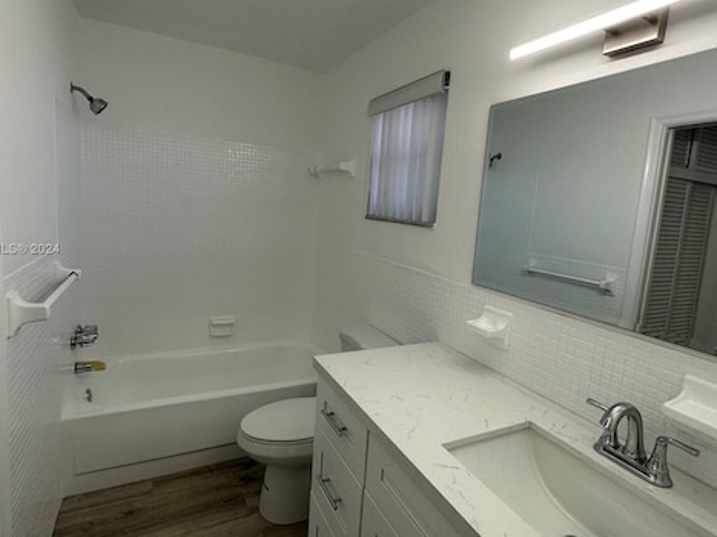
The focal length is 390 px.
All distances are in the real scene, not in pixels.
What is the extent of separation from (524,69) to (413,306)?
1041 mm

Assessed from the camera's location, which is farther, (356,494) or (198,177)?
(198,177)

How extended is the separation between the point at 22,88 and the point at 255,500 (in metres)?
1.92

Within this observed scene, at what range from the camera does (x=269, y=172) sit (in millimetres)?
2735

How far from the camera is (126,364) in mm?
2486

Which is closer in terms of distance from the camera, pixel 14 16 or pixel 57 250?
pixel 14 16

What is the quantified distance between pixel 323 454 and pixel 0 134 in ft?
4.41

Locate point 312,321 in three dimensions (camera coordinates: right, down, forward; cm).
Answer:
(-35, 40, 303)

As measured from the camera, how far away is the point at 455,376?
1364 mm

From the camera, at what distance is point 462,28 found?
5.04 ft

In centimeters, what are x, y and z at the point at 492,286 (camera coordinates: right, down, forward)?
(48, 6, 143)

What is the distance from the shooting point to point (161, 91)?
2336 mm

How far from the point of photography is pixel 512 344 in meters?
1.35

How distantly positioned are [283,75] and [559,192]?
212 centimetres

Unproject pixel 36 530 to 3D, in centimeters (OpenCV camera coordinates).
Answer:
(-114, 92, 142)

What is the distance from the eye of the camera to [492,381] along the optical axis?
4.45 feet

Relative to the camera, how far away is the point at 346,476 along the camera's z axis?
4.04ft

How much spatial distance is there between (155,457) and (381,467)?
155 cm

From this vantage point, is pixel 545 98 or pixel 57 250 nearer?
pixel 545 98

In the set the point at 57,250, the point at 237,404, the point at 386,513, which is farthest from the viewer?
the point at 237,404

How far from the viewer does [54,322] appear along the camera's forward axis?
5.39 feet

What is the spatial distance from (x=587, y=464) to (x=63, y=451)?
6.93 feet

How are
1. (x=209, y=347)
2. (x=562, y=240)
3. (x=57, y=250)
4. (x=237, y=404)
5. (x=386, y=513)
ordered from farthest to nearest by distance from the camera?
(x=209, y=347)
(x=237, y=404)
(x=57, y=250)
(x=562, y=240)
(x=386, y=513)
